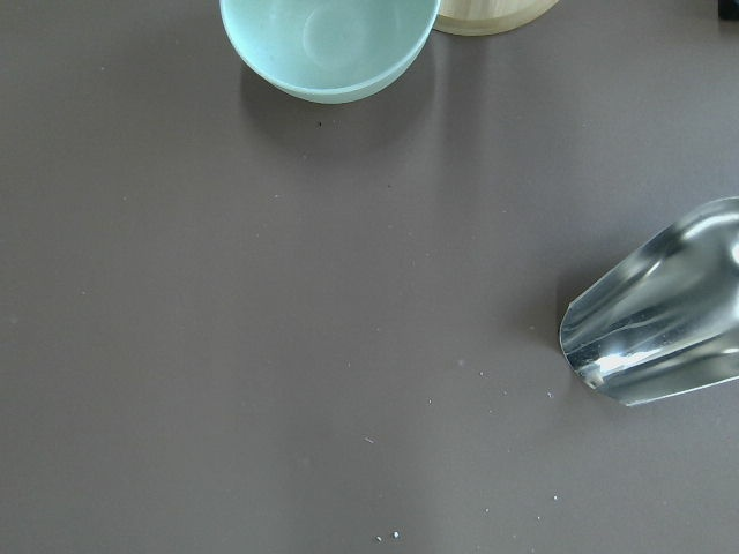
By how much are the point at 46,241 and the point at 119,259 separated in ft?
0.189

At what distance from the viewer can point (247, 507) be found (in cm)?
35.2

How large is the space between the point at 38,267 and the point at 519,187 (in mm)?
341

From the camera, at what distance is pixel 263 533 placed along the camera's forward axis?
34.9 cm

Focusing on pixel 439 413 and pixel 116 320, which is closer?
pixel 439 413

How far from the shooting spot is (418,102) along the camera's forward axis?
1.197 feet

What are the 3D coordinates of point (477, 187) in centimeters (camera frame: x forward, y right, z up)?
(35.5, 7.1, 5.8)

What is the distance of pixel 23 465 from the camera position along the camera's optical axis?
0.370 meters

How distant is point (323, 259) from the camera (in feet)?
1.187

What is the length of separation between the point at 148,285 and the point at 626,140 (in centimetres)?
33.7

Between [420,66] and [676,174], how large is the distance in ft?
0.596

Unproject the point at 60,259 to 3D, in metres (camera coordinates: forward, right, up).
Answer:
(0.381, -0.222, 0.012)

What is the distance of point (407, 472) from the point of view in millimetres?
344

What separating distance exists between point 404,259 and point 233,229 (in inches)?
4.73

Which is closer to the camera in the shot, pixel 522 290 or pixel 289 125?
pixel 522 290

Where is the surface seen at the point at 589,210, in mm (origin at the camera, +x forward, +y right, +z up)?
(346, 142, 42)

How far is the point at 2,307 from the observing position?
38.2 cm

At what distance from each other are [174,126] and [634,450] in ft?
1.232

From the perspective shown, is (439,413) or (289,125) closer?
(439,413)

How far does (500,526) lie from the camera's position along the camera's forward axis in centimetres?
33.5

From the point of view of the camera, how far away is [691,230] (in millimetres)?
314
